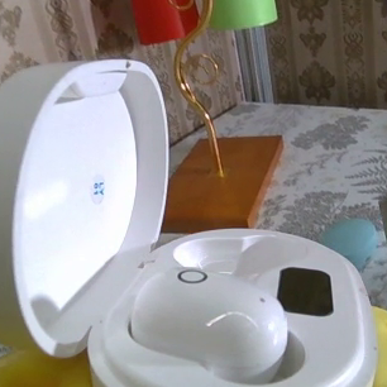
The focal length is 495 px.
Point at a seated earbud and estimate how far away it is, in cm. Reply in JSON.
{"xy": [206, 324], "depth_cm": 6.1}
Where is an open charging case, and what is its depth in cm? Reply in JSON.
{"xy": [63, 223], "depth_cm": 7.9}
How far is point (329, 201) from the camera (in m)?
0.526
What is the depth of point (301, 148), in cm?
66.1
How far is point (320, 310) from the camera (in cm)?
7.1
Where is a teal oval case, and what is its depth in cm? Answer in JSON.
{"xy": [346, 239], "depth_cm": 41.6}
